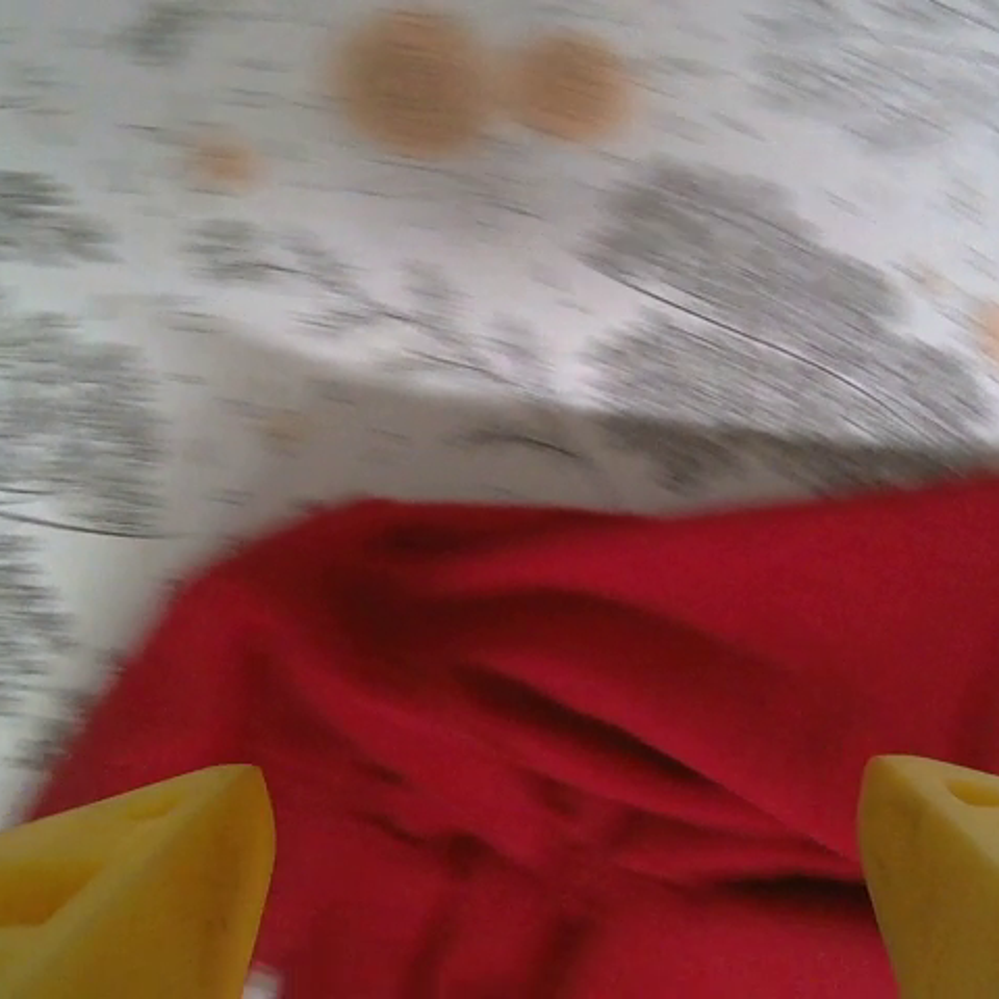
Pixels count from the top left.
Question: how far is the red cloth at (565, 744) in front of gripper along the direction its pointing
I need it in mm. Leave out the unit.
Answer: 83

